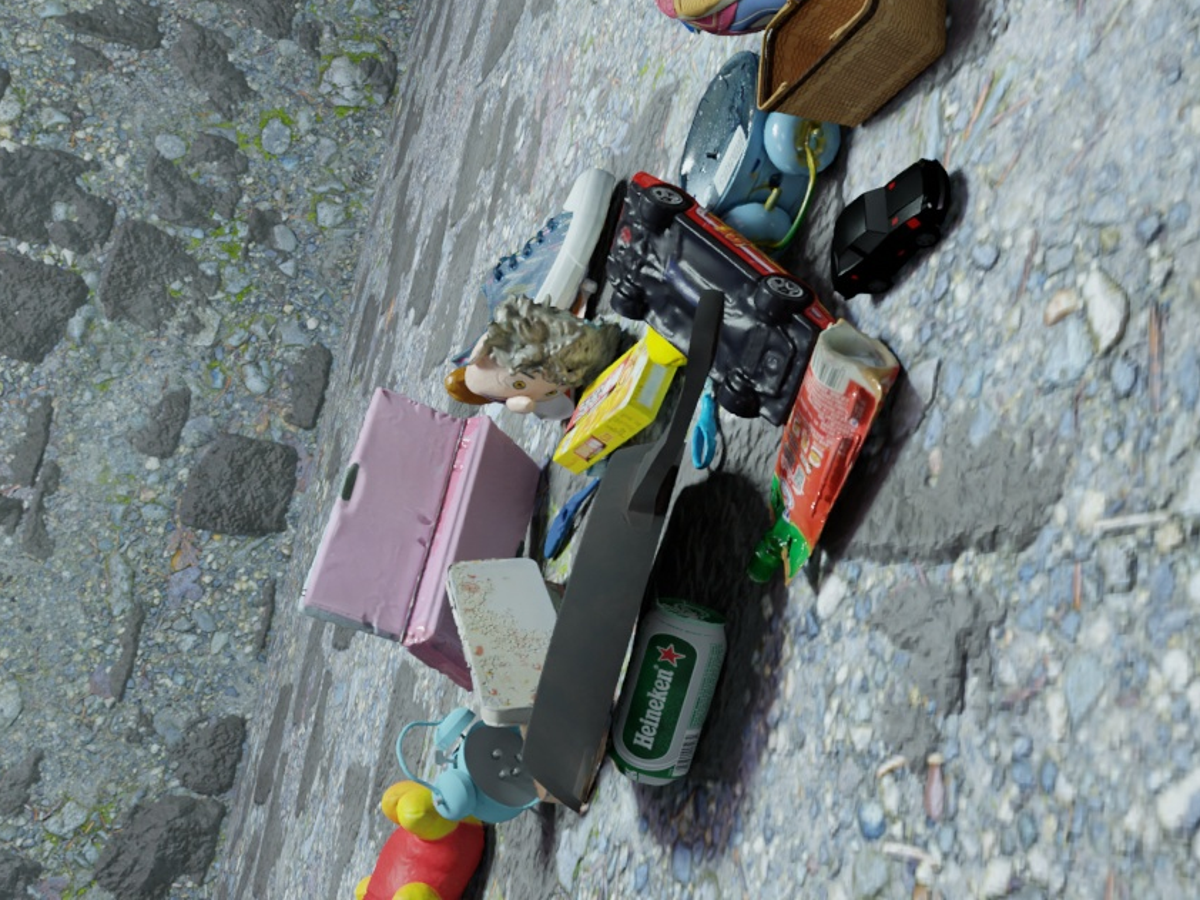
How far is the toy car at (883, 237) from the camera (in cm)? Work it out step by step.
Edge pixels: (833, 283), (947, 173)
Physical size ≈ 8.3 cm
Size in the image = √((947 - 833)² + (283 - 173)²) = 158 px
Focal length ≈ 1310 px
Depth = focal length × physical size / size in the image = 1310 × 8.3 / 158 = 68.8 cm
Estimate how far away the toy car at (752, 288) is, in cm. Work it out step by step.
Edge pixels: (611, 228), (802, 376)
Physical size ≈ 14.3 cm
Size in the image = √((802 - 611)² + (376 - 228)²) = 242 px
Depth = focal length × physical size / size in the image = 1310 × 14.3 / 242 = 77.4 cm
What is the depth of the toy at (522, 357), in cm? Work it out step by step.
Edge pixels: (445, 388), (621, 332)
Physical size ≈ 15.3 cm
Size in the image = √((621 - 445)² + (388 - 332)²) = 185 px
Depth = focal length × physical size / size in the image = 1310 × 15.3 / 185 = 108.3 cm
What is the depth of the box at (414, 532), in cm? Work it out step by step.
Edge pixels: (487, 416), (404, 647)
Physical size ≈ 20.5 cm
Size in the image = √((487 - 404)² + (647 - 416)²) = 245 px
Depth = focal length × physical size / size in the image = 1310 × 20.5 / 245 = 109.6 cm
